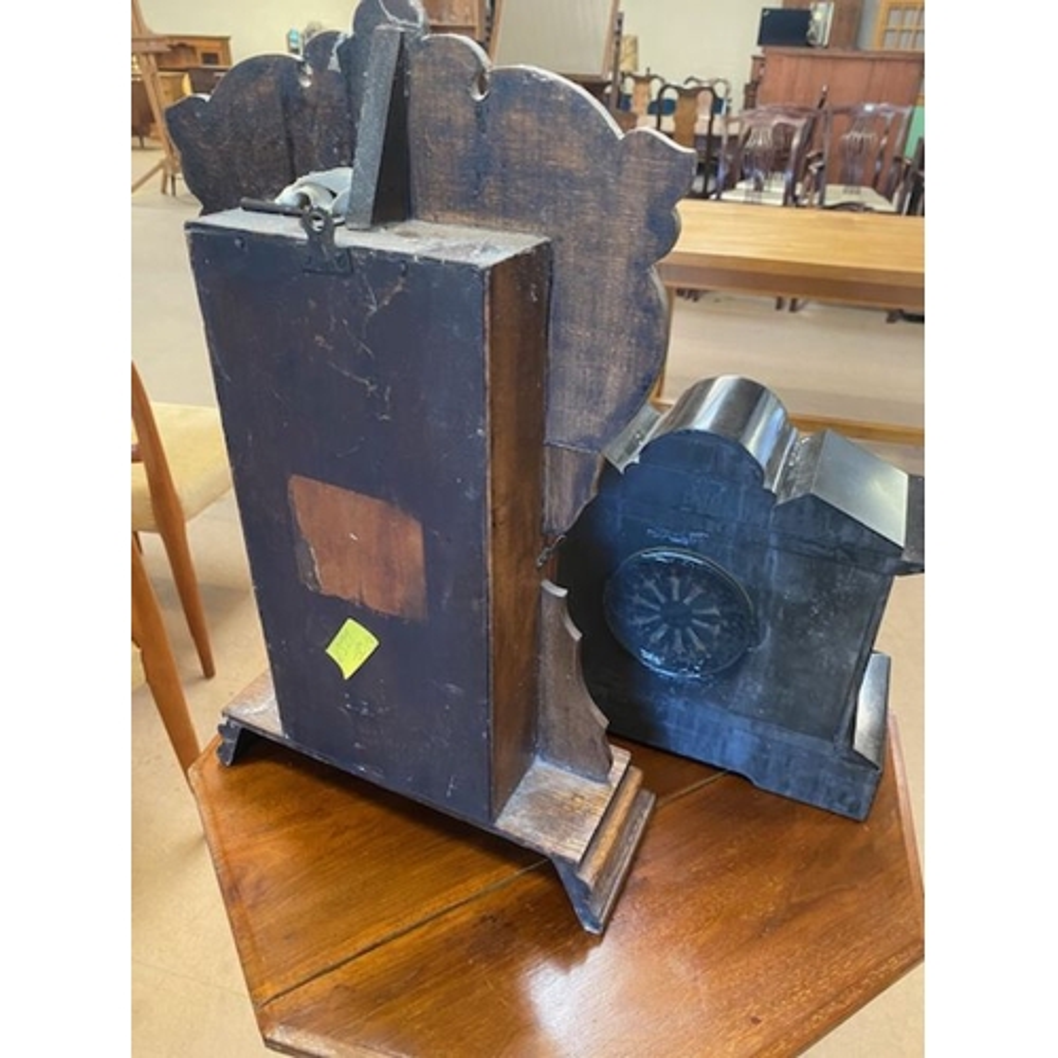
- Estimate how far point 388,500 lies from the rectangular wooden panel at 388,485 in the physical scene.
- About 1.0 centimeters.
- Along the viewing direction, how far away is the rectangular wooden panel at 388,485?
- Its depth is about 72.7 centimeters.
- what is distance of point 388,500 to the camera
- The camera is 73.2 centimeters from point 388,500.
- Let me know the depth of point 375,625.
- Roughly 78.6 centimeters from the viewpoint.
